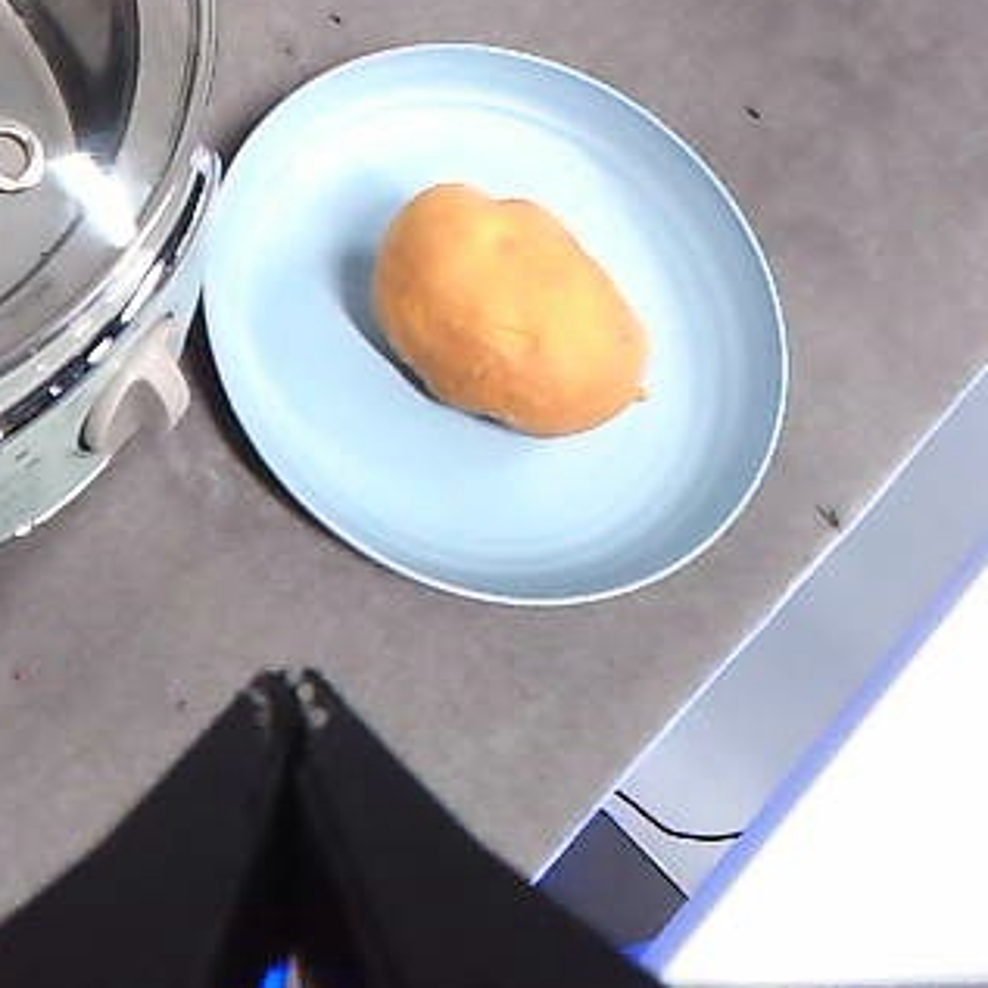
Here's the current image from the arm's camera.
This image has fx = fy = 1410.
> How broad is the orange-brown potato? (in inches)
Roughly 2.6 inches
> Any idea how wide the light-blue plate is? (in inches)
Roughly 7.9 inches
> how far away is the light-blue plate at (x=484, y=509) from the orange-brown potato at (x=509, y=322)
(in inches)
Roughly 2.4 inches
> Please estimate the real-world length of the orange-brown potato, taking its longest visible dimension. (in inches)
Roughly 3.6 inches
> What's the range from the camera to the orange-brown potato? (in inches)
Roughly 17.1 inches
